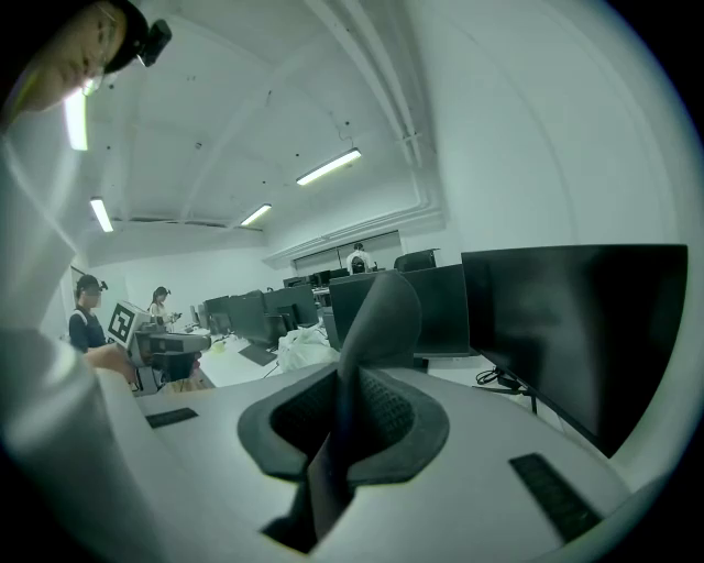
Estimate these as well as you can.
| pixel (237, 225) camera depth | 13.5 feet |
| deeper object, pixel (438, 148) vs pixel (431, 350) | pixel (438, 148) |
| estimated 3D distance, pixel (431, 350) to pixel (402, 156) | 11.9 feet |
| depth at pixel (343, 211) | 11.7 feet |
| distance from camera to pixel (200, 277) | 10.8 feet |
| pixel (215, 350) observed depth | 3.9 feet |
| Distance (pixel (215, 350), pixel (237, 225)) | 13.7 feet |
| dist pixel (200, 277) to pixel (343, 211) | 12.7 feet |
